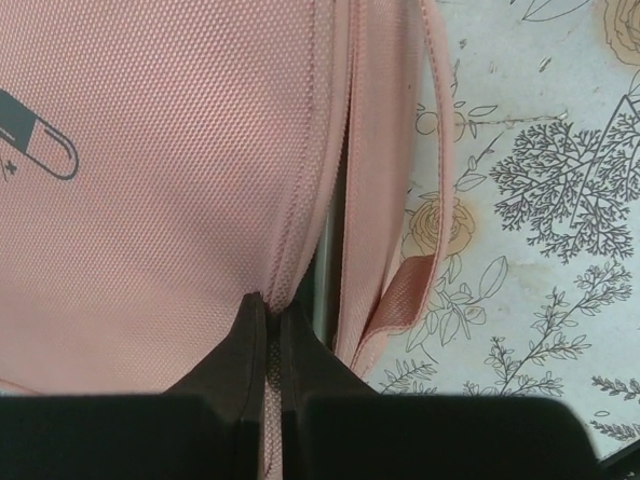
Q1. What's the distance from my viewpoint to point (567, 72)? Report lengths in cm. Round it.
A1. 18 cm.

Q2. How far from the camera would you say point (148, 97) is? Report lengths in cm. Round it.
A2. 13 cm.

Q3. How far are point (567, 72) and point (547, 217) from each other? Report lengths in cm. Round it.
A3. 5 cm.

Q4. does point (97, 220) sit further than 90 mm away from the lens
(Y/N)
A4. Y.

